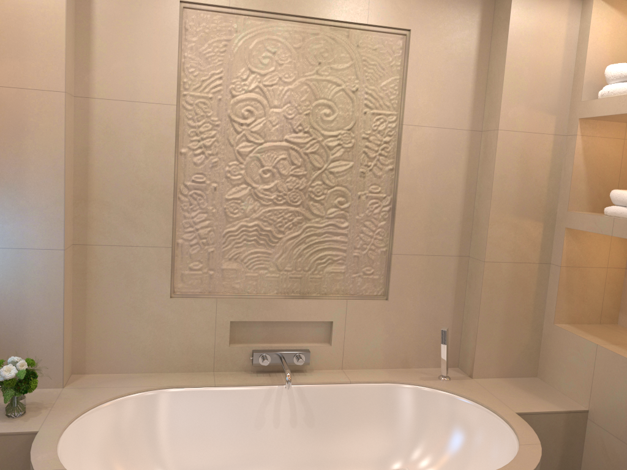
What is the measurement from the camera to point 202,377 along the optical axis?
2538mm

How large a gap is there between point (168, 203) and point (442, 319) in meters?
1.50

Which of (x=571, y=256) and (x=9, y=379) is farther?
(x=571, y=256)

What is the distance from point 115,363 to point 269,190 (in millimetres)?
1075

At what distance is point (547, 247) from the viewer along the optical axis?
2730 millimetres

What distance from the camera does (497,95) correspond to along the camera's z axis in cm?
261

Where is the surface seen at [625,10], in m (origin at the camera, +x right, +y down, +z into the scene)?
(1.47, -1.06, 2.56)

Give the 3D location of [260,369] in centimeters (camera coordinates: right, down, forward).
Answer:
(-26, 66, 266)

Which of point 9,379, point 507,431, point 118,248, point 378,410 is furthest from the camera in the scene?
point 378,410

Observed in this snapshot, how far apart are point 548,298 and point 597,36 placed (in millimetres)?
1281

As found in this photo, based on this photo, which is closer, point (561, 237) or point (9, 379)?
point (9, 379)

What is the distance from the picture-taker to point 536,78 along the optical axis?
2.59 meters

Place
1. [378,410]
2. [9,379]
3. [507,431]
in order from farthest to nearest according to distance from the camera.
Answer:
[378,410] → [507,431] → [9,379]

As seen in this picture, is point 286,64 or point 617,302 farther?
point 617,302

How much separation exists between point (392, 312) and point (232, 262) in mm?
846

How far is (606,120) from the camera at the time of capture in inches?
102

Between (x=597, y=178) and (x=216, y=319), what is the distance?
1967 mm

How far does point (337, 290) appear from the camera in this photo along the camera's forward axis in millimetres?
2712

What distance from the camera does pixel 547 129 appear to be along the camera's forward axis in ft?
8.67

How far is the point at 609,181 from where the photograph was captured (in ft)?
8.75

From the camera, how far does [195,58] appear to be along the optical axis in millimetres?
2425

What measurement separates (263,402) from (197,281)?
639mm

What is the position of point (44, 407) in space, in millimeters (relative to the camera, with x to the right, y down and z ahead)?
(-1059, 680, 2136)
